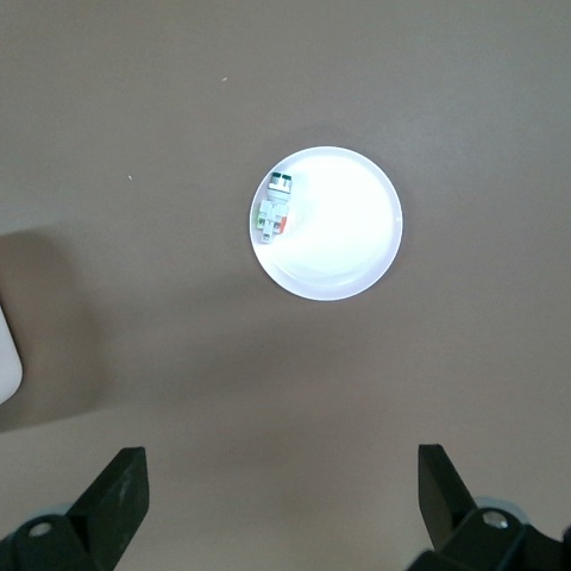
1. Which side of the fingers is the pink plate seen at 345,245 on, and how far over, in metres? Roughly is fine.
right: 0.06 metres
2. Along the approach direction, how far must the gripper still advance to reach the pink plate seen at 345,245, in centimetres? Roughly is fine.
42 centimetres
